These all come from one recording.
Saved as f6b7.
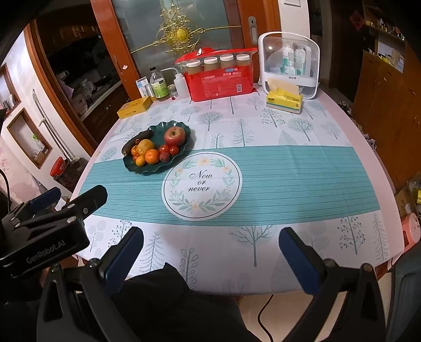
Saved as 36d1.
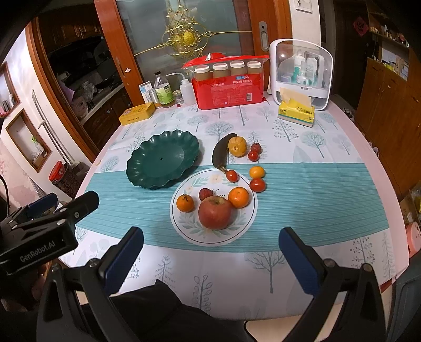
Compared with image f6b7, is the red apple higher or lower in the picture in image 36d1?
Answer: lower
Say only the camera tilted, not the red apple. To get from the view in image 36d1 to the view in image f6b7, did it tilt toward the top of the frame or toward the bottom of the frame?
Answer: toward the bottom of the frame
